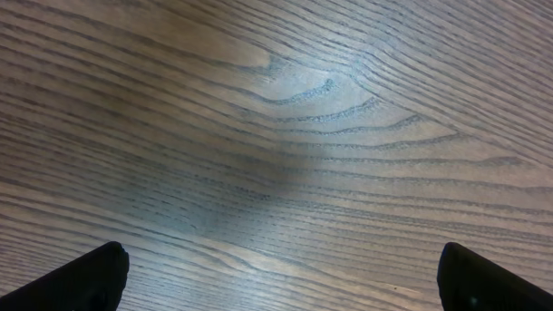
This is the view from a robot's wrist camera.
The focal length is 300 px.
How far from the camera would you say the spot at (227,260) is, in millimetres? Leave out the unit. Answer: 200
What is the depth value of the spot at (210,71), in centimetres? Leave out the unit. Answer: 16.8
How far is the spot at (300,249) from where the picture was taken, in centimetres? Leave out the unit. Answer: 20.4
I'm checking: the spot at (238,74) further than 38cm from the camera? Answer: no
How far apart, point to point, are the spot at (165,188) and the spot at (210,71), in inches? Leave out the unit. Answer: 3.0
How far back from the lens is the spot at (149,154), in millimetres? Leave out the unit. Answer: 176
